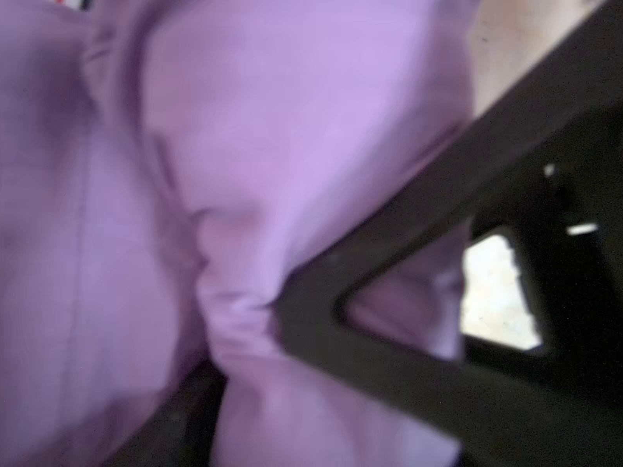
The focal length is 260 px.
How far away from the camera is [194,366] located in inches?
2.97

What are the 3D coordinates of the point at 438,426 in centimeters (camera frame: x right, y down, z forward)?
(2.0, 2.9, 4.2)

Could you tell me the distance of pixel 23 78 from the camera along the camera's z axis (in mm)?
68

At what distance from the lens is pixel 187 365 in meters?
0.07

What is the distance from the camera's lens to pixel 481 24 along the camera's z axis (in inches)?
5.16

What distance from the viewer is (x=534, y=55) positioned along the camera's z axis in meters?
0.14

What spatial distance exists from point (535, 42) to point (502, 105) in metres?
0.16

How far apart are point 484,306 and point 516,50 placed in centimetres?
12.6

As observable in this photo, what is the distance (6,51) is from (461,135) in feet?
0.37

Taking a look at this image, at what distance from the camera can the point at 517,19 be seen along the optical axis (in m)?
0.14

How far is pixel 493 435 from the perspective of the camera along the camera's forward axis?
3.8 cm

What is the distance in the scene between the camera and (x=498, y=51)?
13.4 cm

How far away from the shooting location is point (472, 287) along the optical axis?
135mm

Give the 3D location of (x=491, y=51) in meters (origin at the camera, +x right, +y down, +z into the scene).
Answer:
(0.091, -0.087, 0.133)

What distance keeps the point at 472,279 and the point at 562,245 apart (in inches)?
2.66

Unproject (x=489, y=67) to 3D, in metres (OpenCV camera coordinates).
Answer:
(0.090, -0.079, 0.133)
